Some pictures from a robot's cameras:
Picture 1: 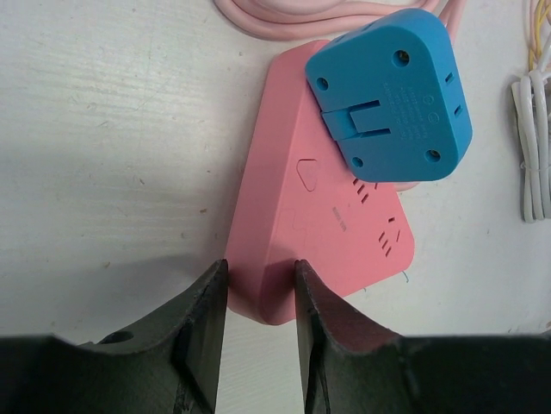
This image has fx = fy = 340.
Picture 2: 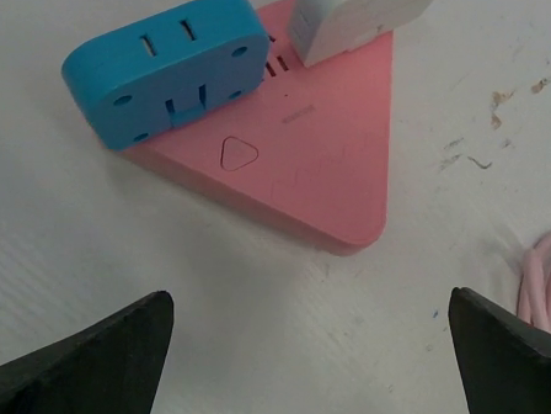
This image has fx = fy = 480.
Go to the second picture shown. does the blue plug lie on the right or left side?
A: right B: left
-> B: left
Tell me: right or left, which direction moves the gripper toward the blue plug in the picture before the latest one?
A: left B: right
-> B: right
